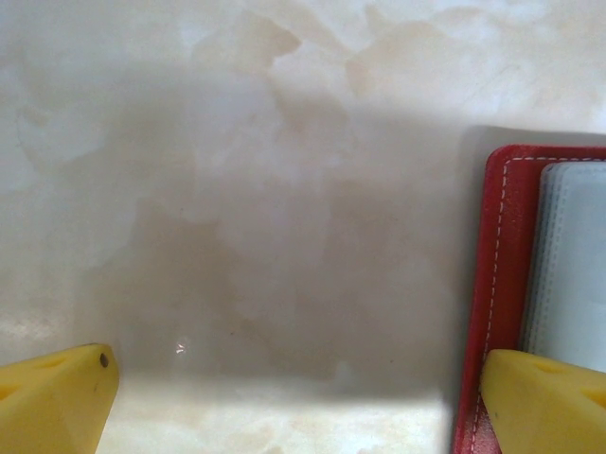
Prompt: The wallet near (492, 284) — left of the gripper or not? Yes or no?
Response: no

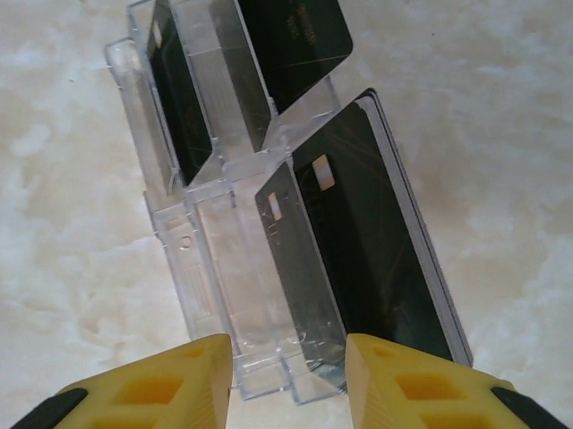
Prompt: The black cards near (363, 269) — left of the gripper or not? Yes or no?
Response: no

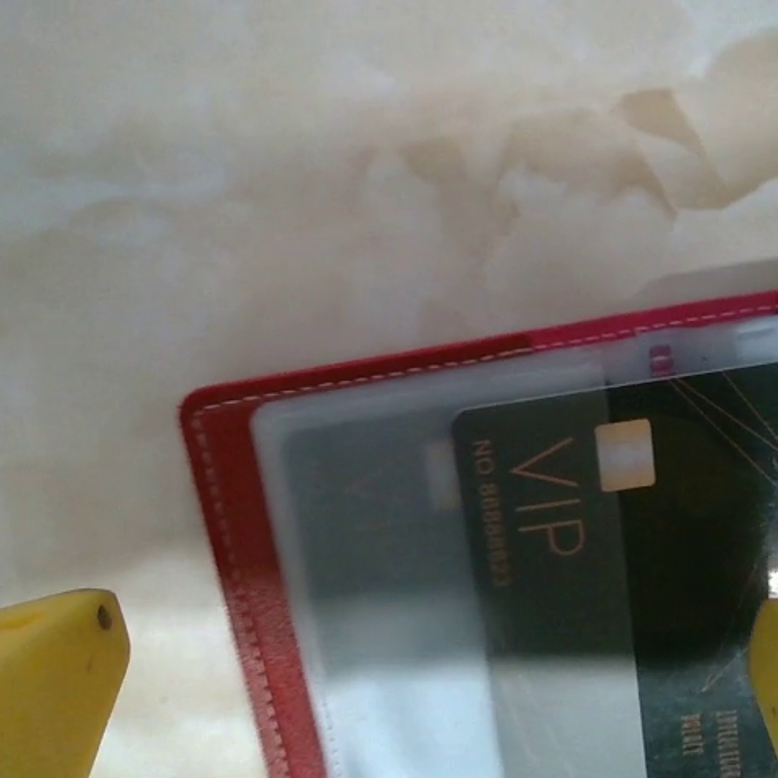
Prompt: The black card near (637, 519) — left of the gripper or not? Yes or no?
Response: no

